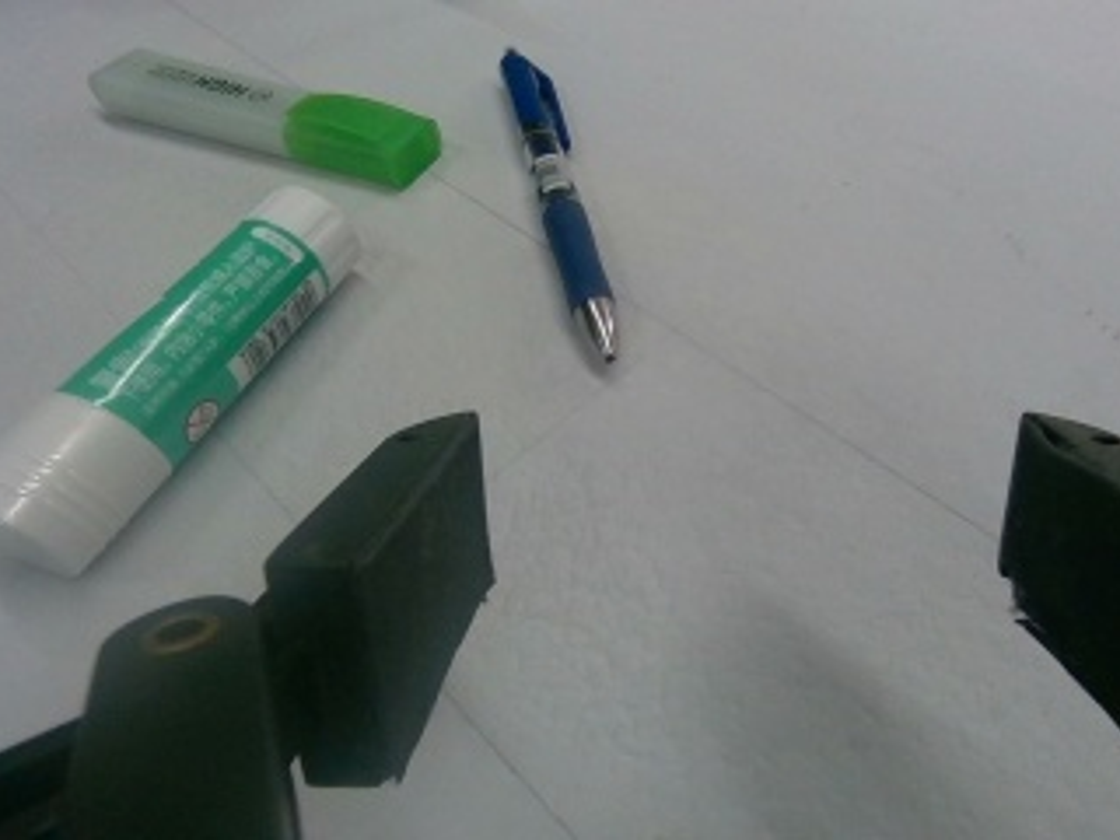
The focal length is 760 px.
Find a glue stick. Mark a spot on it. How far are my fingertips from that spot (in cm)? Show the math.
Where the fingertips would meet: at (737, 463), depth: about 11.2 cm
Glue stick: at (155, 358), depth: about 15.2 cm
Forward = object depth - fingertip depth = 15.2 - 11.2 = 4.0 cm
Right of the fingertips: about -11.4 cm
Down from the fingertips: about -1.9 cm
Distance = sqrt(forward^2 + right^2 + down^2) = sqrt(4.0^2 + (-11.4)^2 + (-1.9)^2) = 12.2 cm
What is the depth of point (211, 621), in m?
0.063
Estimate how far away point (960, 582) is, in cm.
14.7
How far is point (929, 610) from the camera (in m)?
0.144
